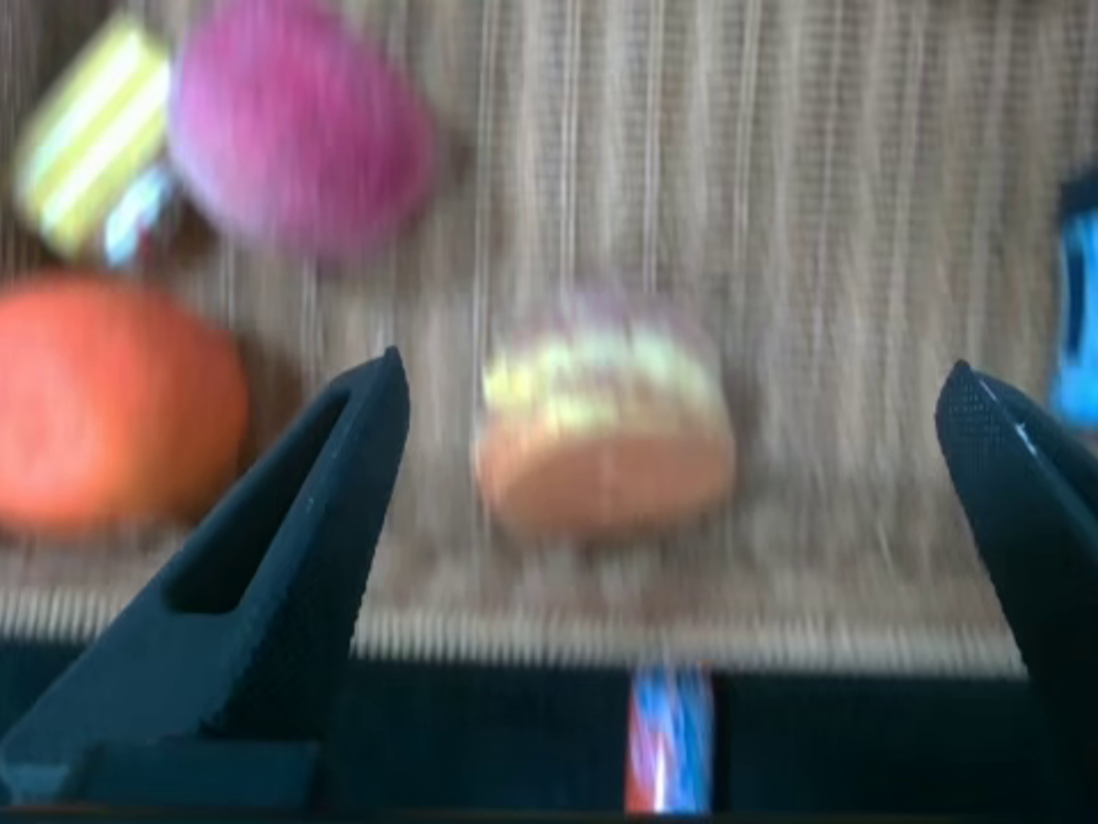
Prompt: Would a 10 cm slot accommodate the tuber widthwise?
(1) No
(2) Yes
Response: 2

